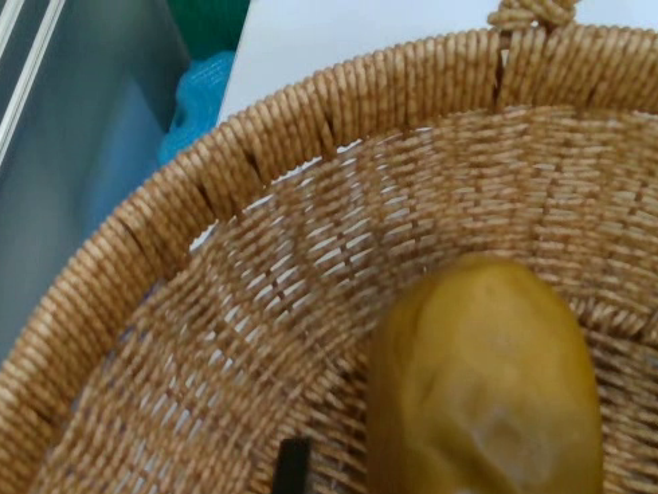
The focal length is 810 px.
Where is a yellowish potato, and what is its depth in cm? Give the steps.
Position in the image: (489, 414)
Endpoints: (367, 424), (602, 424)
Size in pixels = 602 − 367 = 235 px
Real size ≈ 5.6 cm
Distance from the camera = focal length × real size / size in pixels = 810 × 5.6 / 235 = 19.3 cm
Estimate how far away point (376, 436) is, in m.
0.200
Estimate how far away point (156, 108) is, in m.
0.652
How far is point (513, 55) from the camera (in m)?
0.203
